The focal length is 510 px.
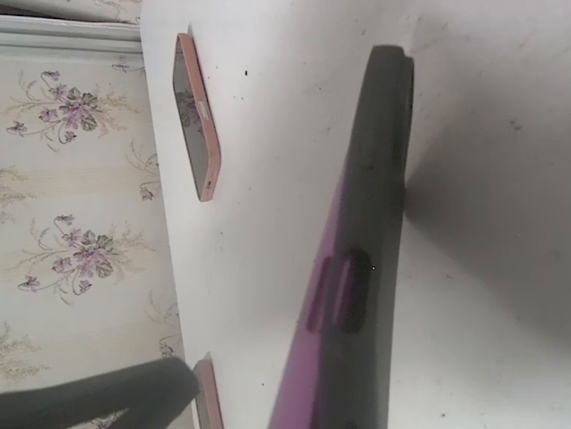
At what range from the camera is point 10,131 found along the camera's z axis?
81.9 centimetres

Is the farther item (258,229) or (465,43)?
(258,229)

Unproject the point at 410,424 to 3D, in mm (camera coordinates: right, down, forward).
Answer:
(55, 84, 214)

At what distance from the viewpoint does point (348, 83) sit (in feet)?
0.783

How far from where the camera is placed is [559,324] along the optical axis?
13.6cm

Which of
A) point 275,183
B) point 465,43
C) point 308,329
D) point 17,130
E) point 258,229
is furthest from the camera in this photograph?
point 17,130

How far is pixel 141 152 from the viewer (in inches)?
34.17

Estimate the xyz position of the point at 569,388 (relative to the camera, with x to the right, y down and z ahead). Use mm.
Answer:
(80, 46, 135)

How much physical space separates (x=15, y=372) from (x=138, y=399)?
0.680 metres

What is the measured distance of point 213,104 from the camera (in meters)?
0.468

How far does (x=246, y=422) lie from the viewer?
466mm

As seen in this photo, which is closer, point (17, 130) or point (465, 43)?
point (465, 43)

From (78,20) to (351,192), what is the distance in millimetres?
890

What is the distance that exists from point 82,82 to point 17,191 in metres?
0.190

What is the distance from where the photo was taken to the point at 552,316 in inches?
5.44

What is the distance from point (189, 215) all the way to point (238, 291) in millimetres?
197

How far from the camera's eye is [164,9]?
646 mm

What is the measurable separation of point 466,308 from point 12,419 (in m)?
0.136

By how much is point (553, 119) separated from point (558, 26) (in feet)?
0.075

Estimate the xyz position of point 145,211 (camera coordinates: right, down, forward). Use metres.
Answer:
(-0.211, -0.004, 0.845)

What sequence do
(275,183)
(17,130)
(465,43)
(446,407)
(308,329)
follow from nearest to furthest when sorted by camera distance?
(308,329) < (465,43) < (446,407) < (275,183) < (17,130)

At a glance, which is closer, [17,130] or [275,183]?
[275,183]

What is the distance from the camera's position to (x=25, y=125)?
2.714 ft
